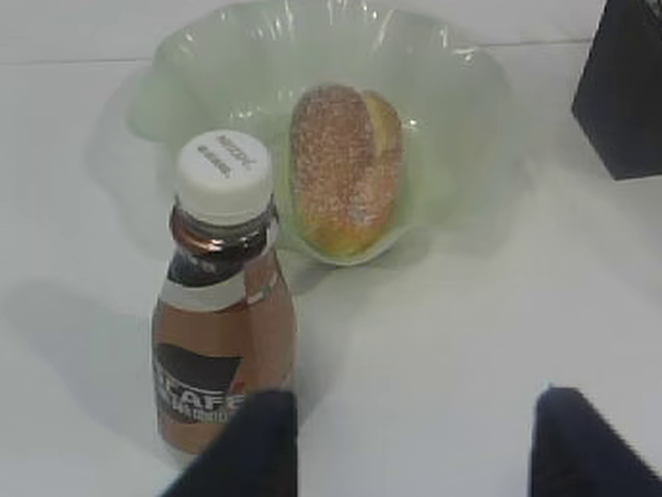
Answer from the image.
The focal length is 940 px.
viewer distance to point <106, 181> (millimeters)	541
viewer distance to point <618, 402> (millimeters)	461
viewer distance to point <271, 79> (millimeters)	583
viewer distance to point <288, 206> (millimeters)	507
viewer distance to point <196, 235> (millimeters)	327
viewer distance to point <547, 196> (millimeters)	558
